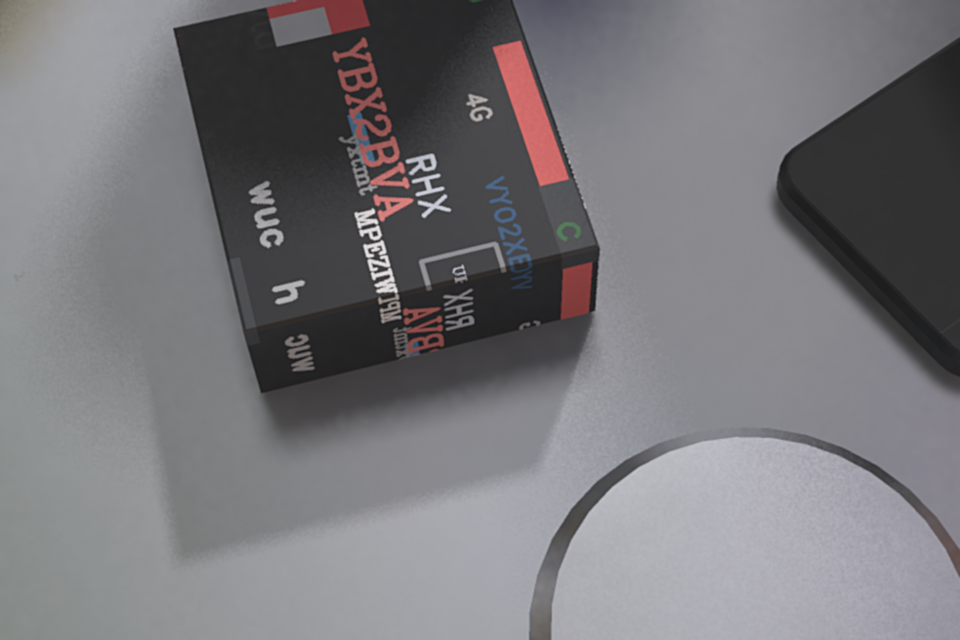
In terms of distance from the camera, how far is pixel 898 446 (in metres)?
0.38

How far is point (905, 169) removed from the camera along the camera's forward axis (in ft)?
1.31

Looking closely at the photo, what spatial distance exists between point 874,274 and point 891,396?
2.7 centimetres

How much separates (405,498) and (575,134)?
10.1cm

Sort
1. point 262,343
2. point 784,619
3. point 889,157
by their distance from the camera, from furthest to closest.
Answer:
point 889,157
point 262,343
point 784,619

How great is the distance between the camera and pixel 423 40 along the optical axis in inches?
15.56

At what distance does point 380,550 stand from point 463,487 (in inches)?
0.88

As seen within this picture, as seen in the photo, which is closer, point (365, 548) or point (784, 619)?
point (784, 619)

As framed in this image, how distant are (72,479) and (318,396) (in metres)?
0.06

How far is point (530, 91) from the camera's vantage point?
0.39 meters

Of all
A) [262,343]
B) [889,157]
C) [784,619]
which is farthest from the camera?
[889,157]

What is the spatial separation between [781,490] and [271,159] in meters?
0.13

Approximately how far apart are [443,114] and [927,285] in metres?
0.11

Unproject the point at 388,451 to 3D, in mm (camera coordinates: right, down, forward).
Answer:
(-20, 28, 378)

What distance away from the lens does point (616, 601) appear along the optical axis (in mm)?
324

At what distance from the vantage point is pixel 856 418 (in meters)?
0.38

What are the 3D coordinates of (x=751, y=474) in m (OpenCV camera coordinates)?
(0.052, 0.030, 0.336)

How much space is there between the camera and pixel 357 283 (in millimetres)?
365

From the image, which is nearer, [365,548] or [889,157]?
[365,548]

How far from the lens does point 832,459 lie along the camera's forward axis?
33.7cm

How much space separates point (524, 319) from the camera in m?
0.39

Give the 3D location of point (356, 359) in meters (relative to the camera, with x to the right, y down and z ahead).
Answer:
(-0.027, 0.009, 0.383)

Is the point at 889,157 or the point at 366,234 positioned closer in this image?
the point at 366,234
